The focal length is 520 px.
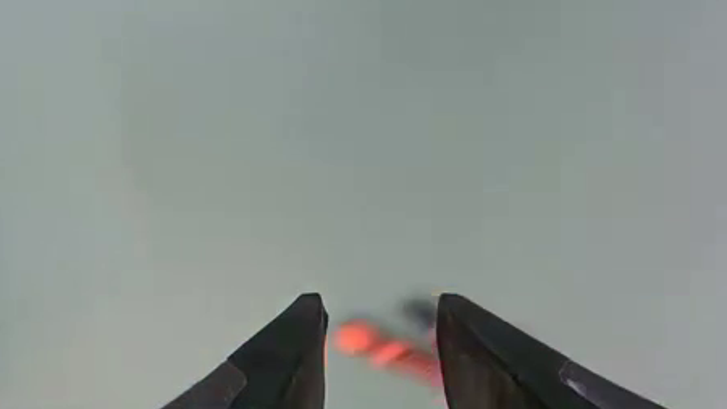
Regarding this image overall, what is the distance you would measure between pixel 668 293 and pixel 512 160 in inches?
2.87

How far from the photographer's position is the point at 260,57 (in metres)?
0.135

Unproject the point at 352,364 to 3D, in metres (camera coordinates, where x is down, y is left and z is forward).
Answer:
(0.055, 0.004, 0.176)

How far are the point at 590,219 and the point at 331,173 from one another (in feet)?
0.258

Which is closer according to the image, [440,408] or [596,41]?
[596,41]

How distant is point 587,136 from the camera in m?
0.150

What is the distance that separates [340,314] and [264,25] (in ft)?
0.295

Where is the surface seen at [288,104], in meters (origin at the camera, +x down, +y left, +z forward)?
(-0.027, 0.020, 0.140)

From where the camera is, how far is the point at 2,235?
14.9 cm

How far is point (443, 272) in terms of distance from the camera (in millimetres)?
164

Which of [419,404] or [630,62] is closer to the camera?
[630,62]

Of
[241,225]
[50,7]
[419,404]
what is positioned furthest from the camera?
[419,404]

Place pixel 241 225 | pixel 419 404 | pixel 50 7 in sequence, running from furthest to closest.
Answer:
pixel 419 404 > pixel 241 225 > pixel 50 7

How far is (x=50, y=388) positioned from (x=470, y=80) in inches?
6.74

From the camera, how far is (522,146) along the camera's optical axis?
149mm

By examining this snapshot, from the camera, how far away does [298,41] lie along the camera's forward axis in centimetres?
13.4

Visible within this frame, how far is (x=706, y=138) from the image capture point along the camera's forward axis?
0.152m

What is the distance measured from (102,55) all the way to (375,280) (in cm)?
9.9

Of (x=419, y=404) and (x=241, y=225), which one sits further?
(x=419, y=404)

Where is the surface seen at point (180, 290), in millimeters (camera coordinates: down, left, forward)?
(27, 58, 161)

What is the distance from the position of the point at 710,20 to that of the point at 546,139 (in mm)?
48

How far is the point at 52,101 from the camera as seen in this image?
0.443ft

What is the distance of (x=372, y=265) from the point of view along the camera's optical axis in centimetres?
16.2
